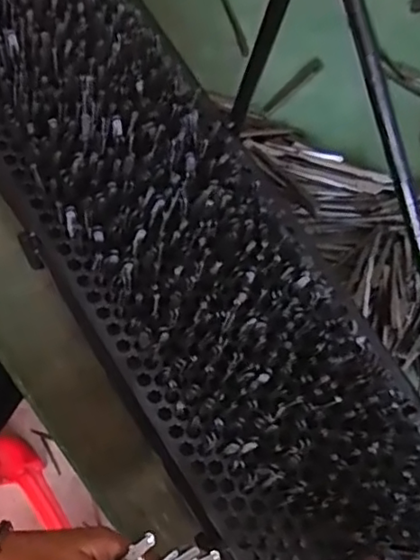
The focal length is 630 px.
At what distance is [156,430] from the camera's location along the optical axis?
0.351 metres

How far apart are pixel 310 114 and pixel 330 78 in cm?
3.3

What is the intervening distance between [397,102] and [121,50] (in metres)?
0.229

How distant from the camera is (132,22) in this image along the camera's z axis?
428 mm

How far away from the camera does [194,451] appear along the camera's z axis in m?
0.348

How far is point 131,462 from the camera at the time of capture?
1.293 feet

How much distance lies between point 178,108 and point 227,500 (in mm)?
237

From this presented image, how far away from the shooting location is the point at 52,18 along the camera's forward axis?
0.412 metres

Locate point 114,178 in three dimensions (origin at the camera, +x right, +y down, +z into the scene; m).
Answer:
(-0.059, -0.058, 0.381)

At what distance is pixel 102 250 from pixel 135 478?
150mm

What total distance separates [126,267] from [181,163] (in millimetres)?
75

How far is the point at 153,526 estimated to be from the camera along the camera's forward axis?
392 millimetres

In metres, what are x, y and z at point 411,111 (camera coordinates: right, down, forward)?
(0.148, -0.124, 0.531)

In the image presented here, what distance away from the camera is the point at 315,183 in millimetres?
491

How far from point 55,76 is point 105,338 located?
0.166 metres

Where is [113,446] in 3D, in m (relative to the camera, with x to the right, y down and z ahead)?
(-0.064, 0.109, 0.393)

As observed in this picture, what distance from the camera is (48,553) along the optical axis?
0.892ft

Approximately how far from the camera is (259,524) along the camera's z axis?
34.0 cm
